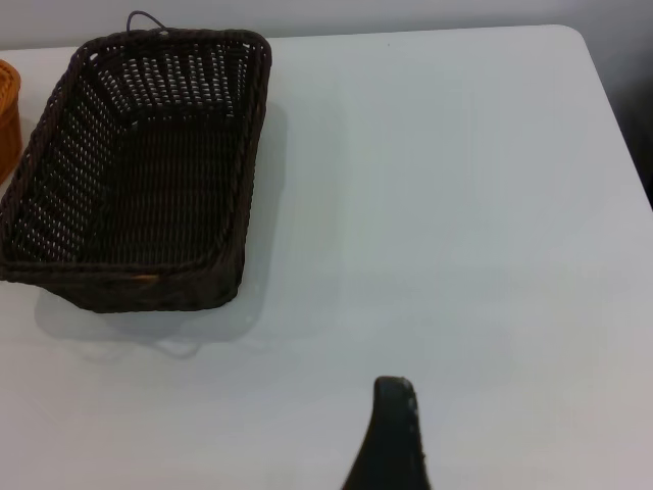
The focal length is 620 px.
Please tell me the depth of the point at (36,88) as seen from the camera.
About 708 millimeters from the camera.
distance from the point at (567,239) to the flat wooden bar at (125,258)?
No flat wooden bar in view, so I can't say.
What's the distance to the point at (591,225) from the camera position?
It's about 567 millimeters away.
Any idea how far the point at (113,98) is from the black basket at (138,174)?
That's roughly 90 millimeters.
